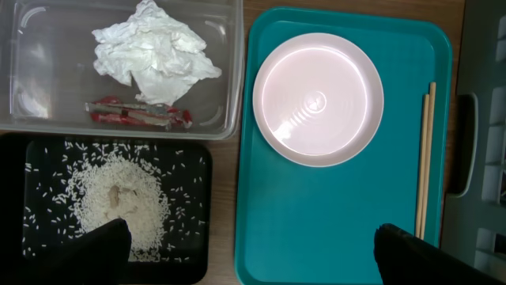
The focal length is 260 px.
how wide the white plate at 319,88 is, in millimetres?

Approx. 186 mm

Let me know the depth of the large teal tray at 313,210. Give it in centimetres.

Approx. 38.2 cm

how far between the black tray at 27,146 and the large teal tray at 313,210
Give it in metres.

Approx. 0.412 m

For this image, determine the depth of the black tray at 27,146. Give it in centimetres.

Approx. 34.8 cm

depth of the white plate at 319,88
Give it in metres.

Approx. 0.377 m

